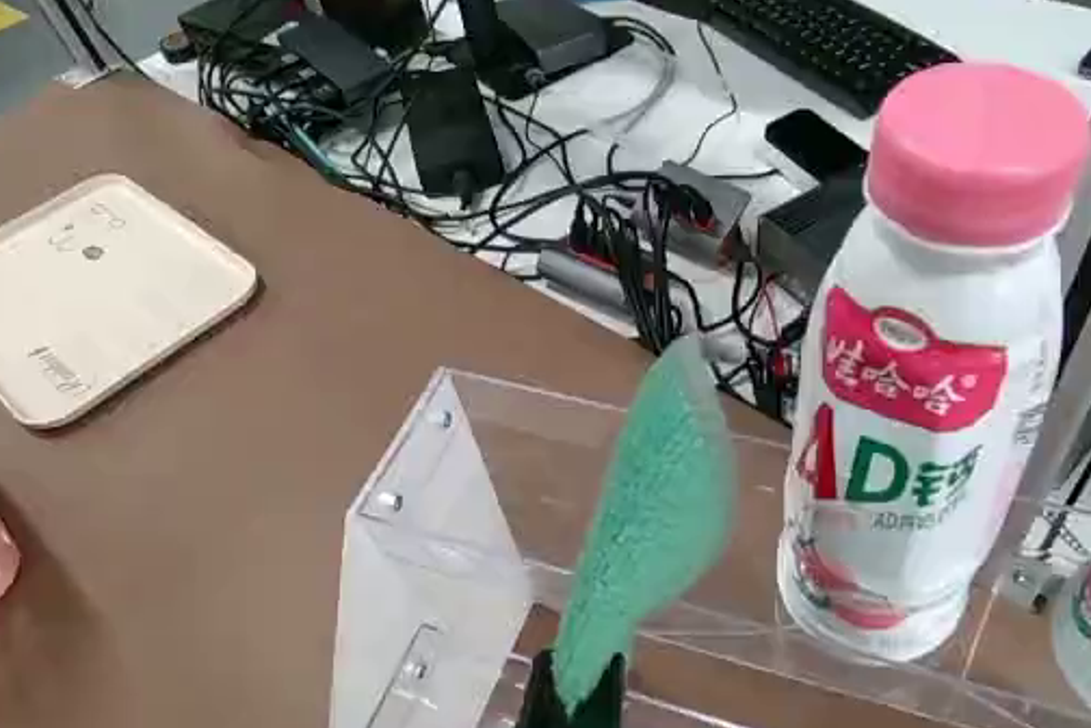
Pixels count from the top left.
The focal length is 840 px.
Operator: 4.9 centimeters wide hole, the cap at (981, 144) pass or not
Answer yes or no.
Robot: yes
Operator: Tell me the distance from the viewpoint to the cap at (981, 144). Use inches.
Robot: 6.0 inches
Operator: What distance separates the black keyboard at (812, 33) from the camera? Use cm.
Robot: 90.4 centimeters
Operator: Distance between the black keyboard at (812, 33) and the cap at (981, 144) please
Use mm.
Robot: 837 millimeters
